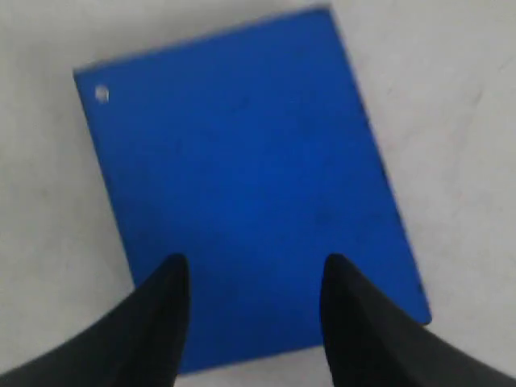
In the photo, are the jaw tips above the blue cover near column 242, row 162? No.
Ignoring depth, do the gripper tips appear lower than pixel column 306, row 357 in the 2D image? No.
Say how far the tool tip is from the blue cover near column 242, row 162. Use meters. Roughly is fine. Something like 0.09 m.
